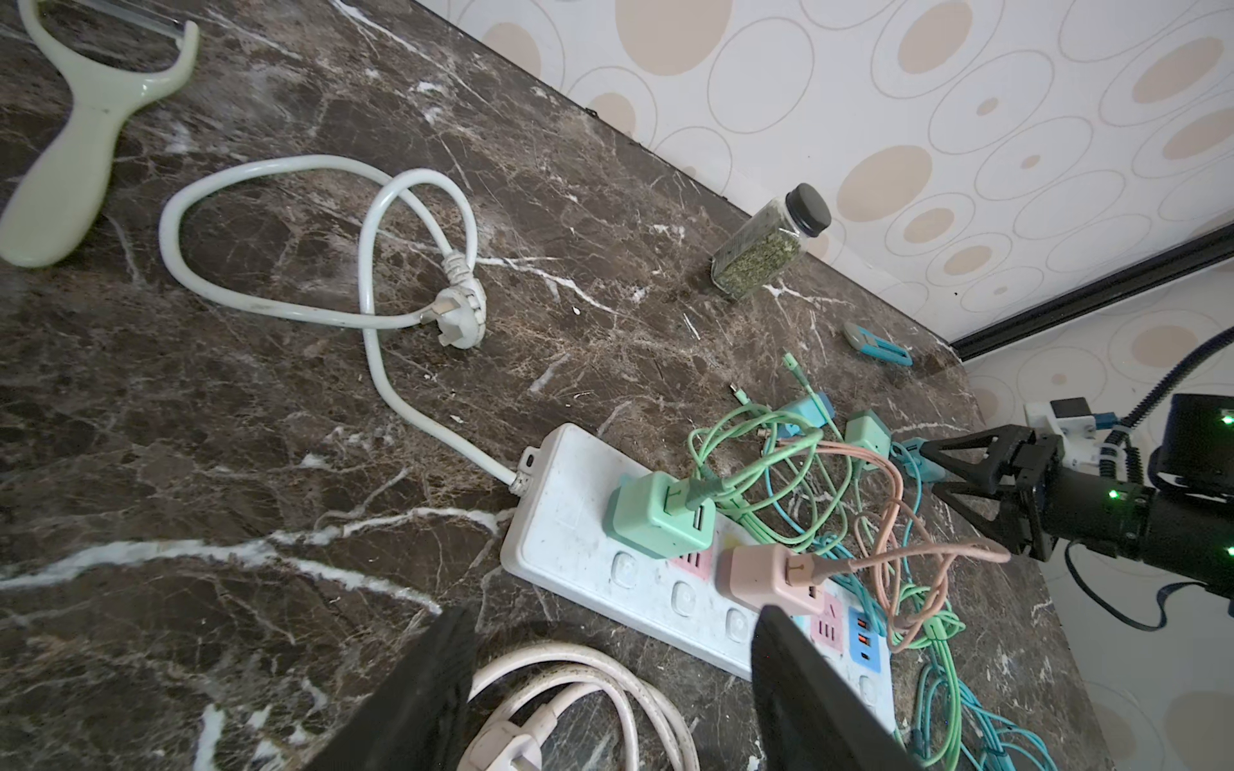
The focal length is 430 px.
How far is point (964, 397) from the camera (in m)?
0.690
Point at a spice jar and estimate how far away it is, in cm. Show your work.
Position in the image: (769, 242)
Edges: (750, 219), (787, 263)
Span in the image = sqrt((787 - 750)^2 + (263 - 219)^2) = 57 px
Real span ≈ 5.0 cm
Distance from the camera = focal length * real span / span in the image = 430 * 5.0 / 57 = 37.7 cm
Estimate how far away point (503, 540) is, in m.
0.235
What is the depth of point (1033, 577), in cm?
57.8
